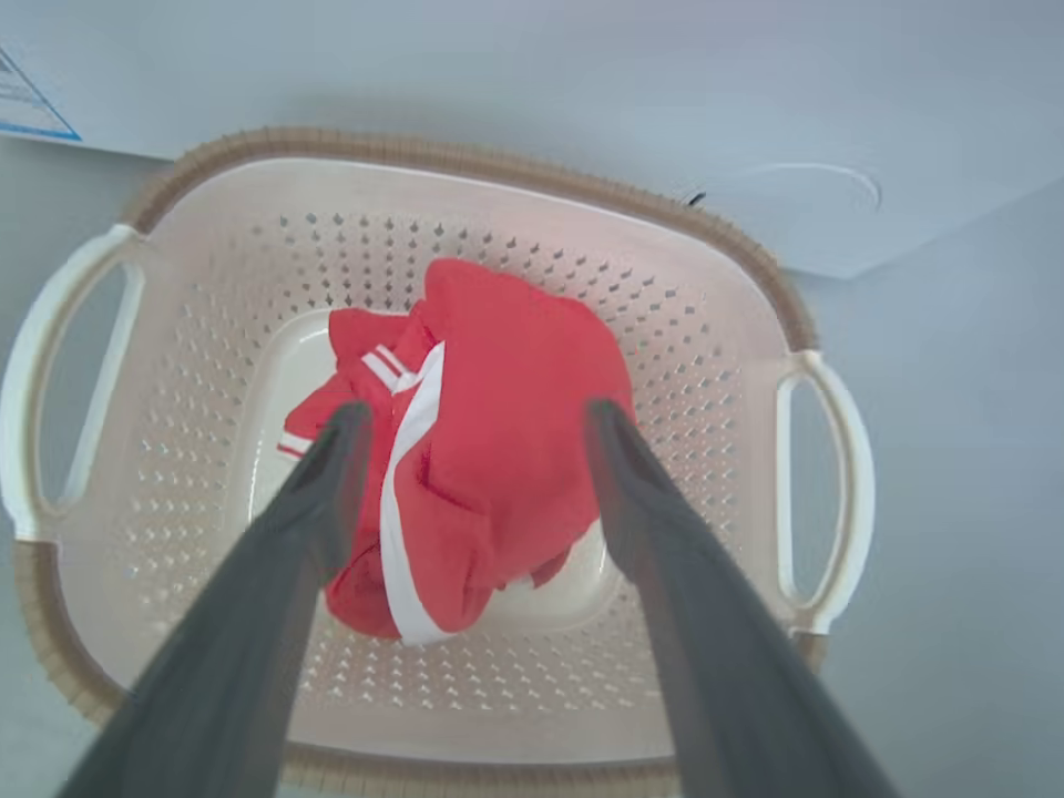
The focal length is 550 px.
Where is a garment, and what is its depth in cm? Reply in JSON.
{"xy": [476, 372], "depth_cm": 23.6}
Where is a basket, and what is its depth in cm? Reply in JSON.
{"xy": [294, 225], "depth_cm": 27.7}
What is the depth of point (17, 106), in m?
0.308
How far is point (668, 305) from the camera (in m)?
0.296
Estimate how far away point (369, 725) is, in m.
0.202
